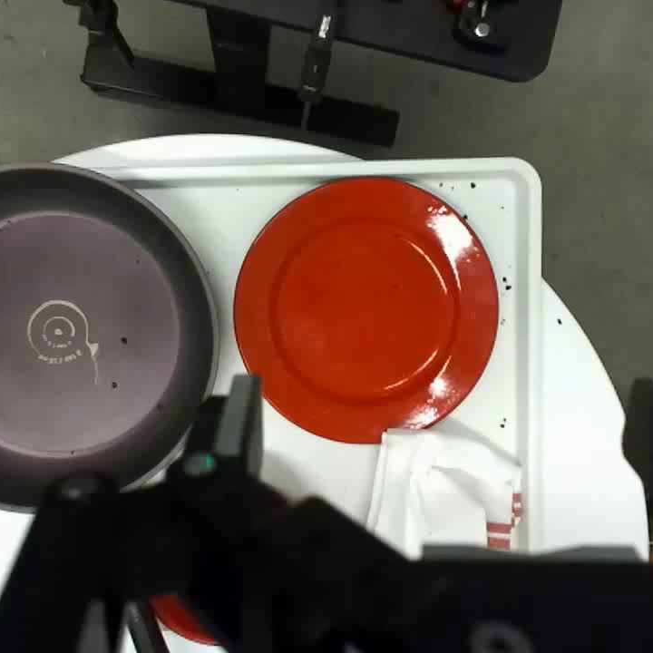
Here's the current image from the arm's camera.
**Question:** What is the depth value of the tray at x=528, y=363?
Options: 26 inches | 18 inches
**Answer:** 26 inches

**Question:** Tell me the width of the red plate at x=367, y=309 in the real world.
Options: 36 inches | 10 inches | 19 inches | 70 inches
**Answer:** 10 inches

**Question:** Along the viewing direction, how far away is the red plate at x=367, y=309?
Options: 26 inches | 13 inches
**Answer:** 26 inches

